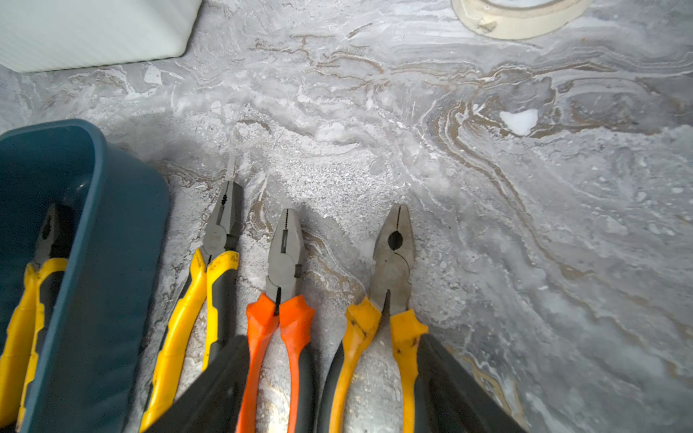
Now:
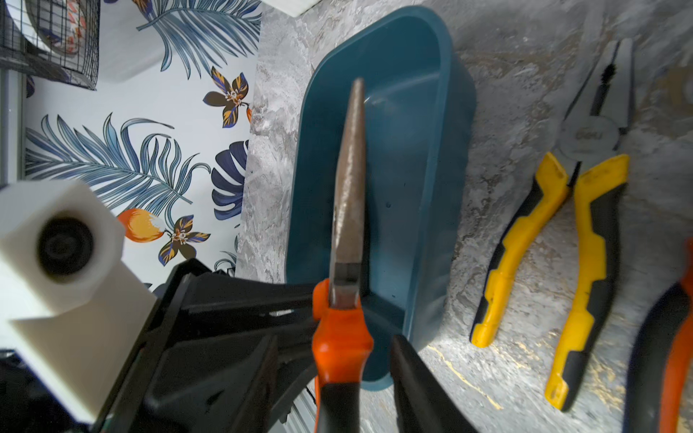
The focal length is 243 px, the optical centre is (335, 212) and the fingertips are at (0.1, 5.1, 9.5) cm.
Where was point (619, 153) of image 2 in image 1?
[226, 250]
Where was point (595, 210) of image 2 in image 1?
[214, 289]
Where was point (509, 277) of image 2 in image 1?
[173, 354]
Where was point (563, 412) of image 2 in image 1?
out of view
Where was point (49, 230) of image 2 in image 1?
out of view
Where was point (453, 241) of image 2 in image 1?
[145, 328]
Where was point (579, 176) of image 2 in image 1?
[208, 265]
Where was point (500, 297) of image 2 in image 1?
[163, 377]
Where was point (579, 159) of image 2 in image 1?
[210, 253]
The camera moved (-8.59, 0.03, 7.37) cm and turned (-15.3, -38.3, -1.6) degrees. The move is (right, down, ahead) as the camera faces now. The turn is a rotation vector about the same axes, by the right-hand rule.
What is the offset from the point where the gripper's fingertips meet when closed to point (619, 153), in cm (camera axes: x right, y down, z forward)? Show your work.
In image 1: (226, 250)
Lens distortion: small
With the camera's turn undone = (226, 250) rotated by (15.3, 38.3, 1.6) degrees = (397, 181)
Disparity in x = 397 - 619 = -222 px
Pixels from centre = 397 - 335 = 62 px
Depth = (focal length · move right - pixels from centre · move ahead) / disparity = (243 · (-8.59) - 62 · 7.37) / (-222) = (-2087.37 - 456.94) / (-222) = -2544.31 / (-222) = 11.5 cm
Right of the camera ≈ 13.5 cm
Down from the camera ≈ -2.6 cm
Offset = (right, down, depth) - fingertips = (13.5, -2.6, 11.5) - (0.1, 5.1, 9.5) = (13.4, -7.7, 2.0) cm
If I closed now, would that point be between the fingertips? no
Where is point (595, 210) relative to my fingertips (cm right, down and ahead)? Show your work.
In image 1: (214, 289)
Lens distortion: small
With the camera's turn undone = (214, 289) rotated by (15.3, 38.3, 1.6) degrees = (387, 215)
Disparity in x = 387 - 595 = -208 px
Pixels from centre = 387 - 335 = 52 px
Depth = (focal length · move right - pixels from centre · move ahead) / disparity = (243 · (-8.59) - 52 · 7.37) / (-208) = (-2087.37 - 383.24) / (-208) = -2470.61 / (-208) = 11.9 cm
Right of the camera = (x - centre x) · depth / focal length = (595 - 335) · 11.9 / 243 = 12.7 cm
Down from the camera = (y - centre y) · depth / focal length = (210 - 212) · 11.9 / 243 = -0.1 cm
Offset = (right, down, depth) - fingertips = (12.7, -0.1, 11.9) - (0.1, 5.1, 9.5) = (12.6, -5.2, 2.4) cm
If I closed now, would that point be between the fingertips? no
